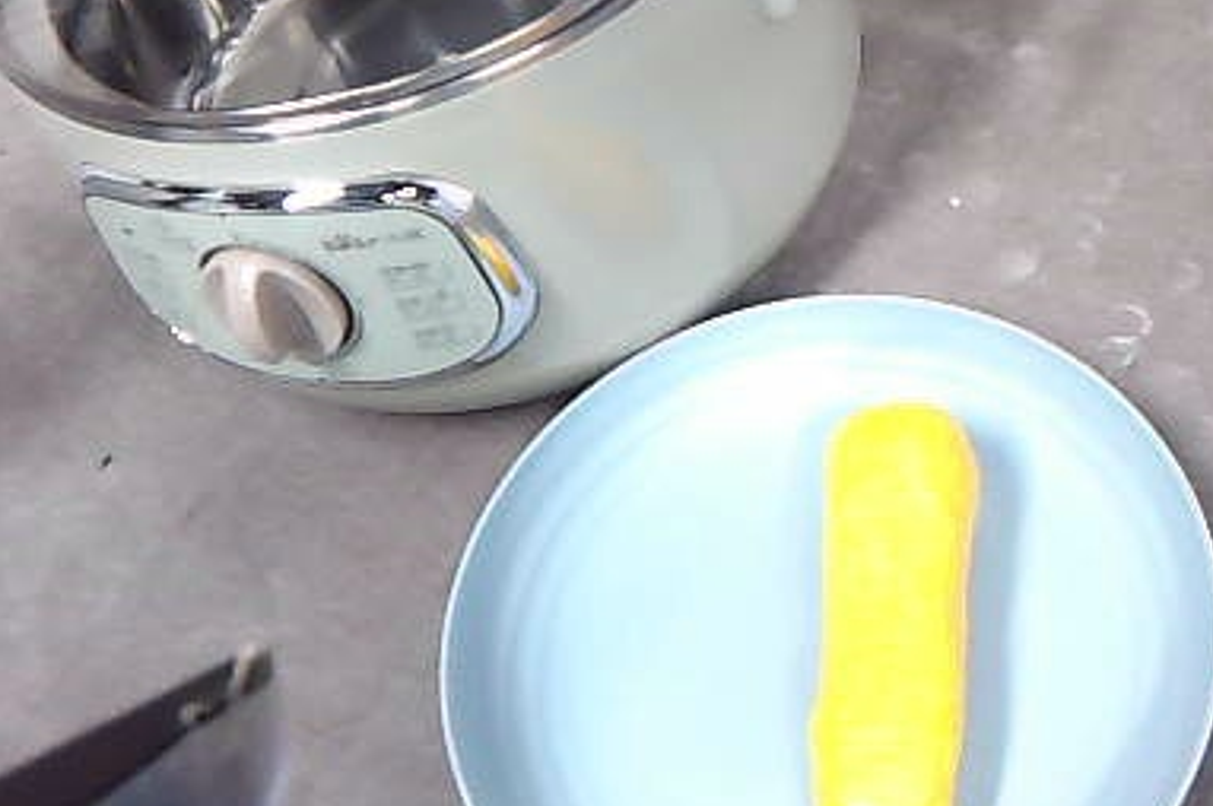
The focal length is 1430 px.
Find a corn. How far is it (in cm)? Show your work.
Pixel: (893, 655)
Edge pixels: (821, 657), (967, 667)
Size in pixels = √((967 - 821)² + (667 - 657)²) = 146 px
True size ≈ 3.5 cm
Depth = focal length × true size / size in pixels = 1430 × 3.5 / 146 = 34.3 cm
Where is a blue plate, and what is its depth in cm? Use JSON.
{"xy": [585, 699], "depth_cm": 37.8}
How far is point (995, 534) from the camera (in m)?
0.385
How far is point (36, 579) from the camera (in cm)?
44.4
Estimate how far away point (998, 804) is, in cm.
34.3
